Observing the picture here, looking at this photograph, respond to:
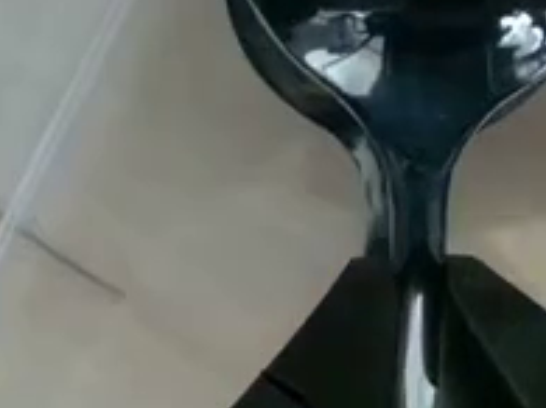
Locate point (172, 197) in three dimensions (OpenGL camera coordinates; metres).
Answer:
(-0.015, 0.001, -0.137)

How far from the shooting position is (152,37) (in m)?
0.127

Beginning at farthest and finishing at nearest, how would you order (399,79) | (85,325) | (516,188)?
(85,325)
(516,188)
(399,79)

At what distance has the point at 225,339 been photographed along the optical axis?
14.5 cm

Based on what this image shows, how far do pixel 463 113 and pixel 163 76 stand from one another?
0.050 m

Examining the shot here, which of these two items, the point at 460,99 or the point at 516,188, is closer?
the point at 460,99

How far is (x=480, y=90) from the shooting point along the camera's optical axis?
0.307ft

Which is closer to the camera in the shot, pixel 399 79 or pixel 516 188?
pixel 399 79

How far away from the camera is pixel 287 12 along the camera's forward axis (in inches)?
3.65

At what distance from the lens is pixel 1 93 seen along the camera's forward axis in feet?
0.448

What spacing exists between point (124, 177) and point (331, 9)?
0.056 m

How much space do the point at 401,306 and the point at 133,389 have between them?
74 millimetres

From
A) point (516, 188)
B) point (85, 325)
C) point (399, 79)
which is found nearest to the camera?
point (399, 79)

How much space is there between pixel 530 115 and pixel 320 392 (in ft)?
0.201

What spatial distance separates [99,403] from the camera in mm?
156

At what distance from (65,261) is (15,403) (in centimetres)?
3.1

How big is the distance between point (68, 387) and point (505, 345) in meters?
0.093

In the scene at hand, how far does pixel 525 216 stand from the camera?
12.5 cm

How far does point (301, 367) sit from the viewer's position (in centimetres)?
7.8

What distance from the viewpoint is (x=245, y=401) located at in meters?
0.073

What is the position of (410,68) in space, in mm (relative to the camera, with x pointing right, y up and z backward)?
(14, 14, -93)

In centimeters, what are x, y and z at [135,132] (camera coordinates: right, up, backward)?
(-2.0, 1.0, -13.4)

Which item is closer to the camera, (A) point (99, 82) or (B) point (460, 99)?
(B) point (460, 99)
